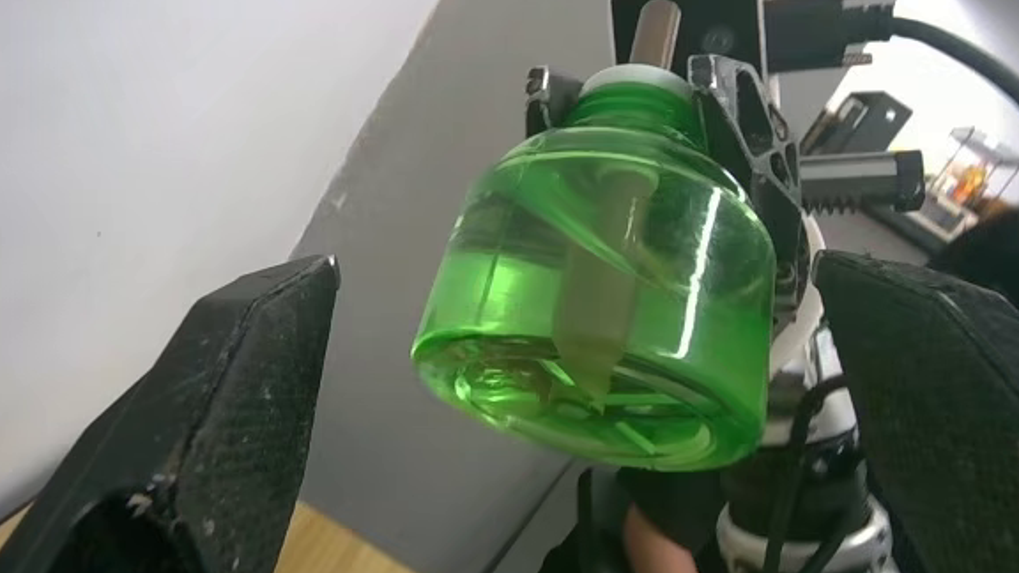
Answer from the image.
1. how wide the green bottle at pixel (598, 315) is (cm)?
5.0
